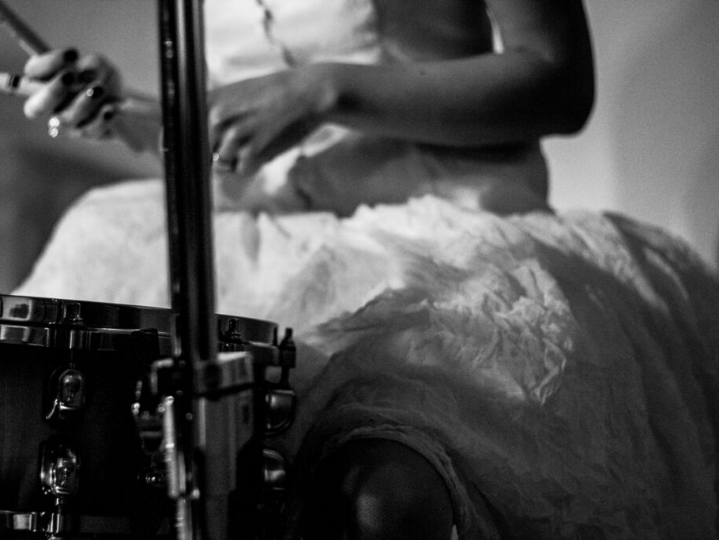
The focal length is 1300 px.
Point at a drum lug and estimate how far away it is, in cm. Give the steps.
Position in the image: (58, 470)
Edge pixels: (55, 440), (62, 501)
Size in pixels = √((62 - 55)² + (501 - 440)²) = 61 px
Physical size ≈ 4.8 cm
Distance from the camera = focal length × physical size / size in pixels = 1300 × 4.8 / 61 = 102.3 cm
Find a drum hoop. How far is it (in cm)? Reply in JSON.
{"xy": [88, 319], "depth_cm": 103.7}
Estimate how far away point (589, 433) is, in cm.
121.6
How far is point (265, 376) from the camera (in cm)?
108.9
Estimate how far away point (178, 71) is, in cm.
92.6
